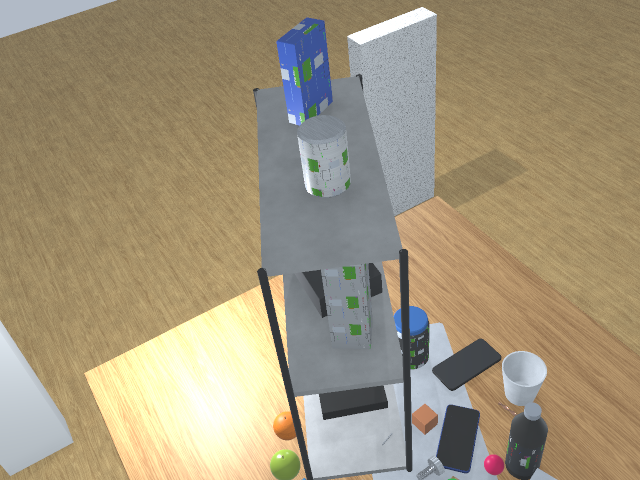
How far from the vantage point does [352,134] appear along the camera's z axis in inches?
46.81

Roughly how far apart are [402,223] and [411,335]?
1.705 ft

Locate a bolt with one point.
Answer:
[432,468]

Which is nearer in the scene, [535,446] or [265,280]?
[265,280]

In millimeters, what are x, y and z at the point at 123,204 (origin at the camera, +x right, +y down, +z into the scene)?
(-939, -170, 3243)

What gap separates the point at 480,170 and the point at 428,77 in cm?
69.7

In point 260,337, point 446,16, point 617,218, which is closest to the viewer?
point 260,337

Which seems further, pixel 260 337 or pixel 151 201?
pixel 151 201

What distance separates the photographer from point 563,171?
3085 millimetres

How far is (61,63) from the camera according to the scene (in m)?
4.394

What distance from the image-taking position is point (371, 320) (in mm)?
1239

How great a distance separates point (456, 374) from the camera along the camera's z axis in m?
1.530

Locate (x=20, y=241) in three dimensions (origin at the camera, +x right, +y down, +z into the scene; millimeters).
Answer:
(-1377, 7, 3121)

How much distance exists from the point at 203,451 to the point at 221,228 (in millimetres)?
1668

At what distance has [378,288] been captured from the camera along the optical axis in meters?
1.305

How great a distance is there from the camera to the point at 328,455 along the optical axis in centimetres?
141.2

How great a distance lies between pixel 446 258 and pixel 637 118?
2042mm

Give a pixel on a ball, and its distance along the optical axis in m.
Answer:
[494, 464], 1.334 m

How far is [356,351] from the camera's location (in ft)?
4.010
